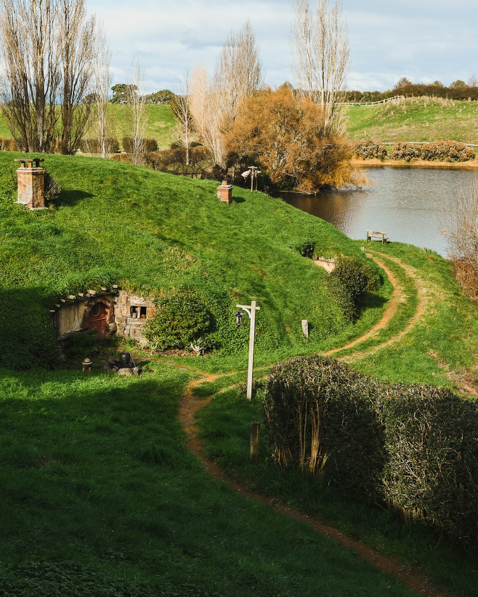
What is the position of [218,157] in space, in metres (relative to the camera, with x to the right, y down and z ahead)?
(-1.94, -13.15, 50.91)

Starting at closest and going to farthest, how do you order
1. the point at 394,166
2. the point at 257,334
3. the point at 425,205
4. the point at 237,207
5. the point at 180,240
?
1. the point at 257,334
2. the point at 180,240
3. the point at 237,207
4. the point at 425,205
5. the point at 394,166

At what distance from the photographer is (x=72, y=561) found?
6477mm

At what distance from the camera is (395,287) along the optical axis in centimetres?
3084

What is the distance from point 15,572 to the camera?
5902 millimetres

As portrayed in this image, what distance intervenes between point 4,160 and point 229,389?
685 inches

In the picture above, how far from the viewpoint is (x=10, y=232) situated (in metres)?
20.3

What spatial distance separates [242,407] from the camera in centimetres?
1537

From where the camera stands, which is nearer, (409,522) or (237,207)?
(409,522)

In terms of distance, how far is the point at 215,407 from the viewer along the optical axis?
601 inches

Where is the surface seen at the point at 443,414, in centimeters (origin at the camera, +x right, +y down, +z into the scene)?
(364, 207, 975)

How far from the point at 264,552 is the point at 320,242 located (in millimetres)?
24563

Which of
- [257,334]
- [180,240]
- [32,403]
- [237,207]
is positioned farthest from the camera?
[237,207]

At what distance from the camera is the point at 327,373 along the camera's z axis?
11.8m

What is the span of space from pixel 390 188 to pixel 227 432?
50.8m

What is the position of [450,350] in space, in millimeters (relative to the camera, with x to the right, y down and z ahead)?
(9015, 2210, 23312)

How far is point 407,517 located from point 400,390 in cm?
244

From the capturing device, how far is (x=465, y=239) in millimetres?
32688

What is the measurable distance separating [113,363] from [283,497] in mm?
8142

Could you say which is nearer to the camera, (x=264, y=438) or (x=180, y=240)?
(x=264, y=438)

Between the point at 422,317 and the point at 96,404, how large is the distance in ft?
57.5

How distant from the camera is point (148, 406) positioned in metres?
14.6

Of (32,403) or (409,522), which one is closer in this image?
(409,522)
